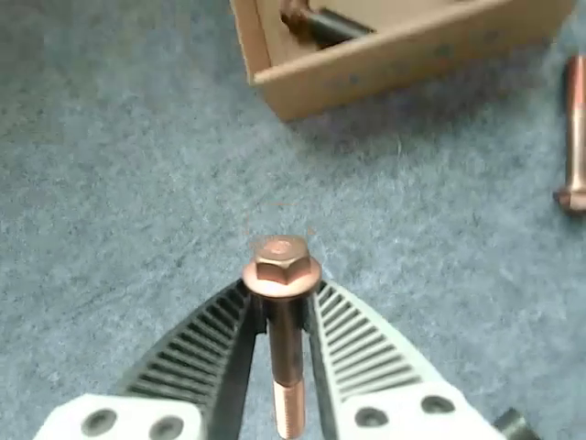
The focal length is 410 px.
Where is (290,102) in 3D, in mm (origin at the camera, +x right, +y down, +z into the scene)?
(-1, -64, 226)

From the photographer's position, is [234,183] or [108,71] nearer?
[234,183]

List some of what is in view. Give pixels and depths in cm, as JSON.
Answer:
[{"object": "copper bolt", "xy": [281, 266], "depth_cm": 10.9}, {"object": "cardboard box", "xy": [403, 57], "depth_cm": 20.4}]

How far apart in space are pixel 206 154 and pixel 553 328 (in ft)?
0.71

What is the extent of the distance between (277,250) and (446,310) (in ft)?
0.46

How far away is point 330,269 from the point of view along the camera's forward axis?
235mm

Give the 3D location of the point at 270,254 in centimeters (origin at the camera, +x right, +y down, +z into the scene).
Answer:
(-0.6, 0.9, 11.2)

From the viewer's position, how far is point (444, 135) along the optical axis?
227mm

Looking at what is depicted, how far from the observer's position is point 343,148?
0.790ft

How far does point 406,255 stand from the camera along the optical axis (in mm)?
226

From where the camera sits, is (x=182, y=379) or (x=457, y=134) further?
(x=457, y=134)

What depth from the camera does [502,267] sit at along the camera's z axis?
0.21 metres

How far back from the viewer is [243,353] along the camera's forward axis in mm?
106

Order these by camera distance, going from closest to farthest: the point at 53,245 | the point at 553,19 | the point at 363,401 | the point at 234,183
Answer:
the point at 363,401 → the point at 553,19 → the point at 234,183 → the point at 53,245

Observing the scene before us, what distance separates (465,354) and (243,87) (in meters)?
0.20

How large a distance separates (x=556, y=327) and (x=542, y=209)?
0.06 meters

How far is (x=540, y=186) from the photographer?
0.21 metres

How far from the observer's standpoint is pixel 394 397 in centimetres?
7.7
